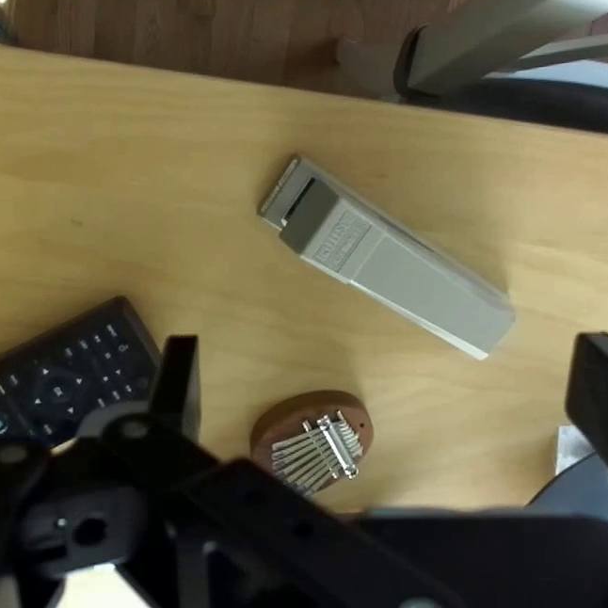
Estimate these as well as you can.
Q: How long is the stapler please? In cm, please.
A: Around 13.6 cm long.
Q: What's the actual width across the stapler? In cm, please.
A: About 3.5 cm.
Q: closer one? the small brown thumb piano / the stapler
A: The stapler is the nearer one.
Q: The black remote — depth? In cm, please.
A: It's about 35.1 cm away.
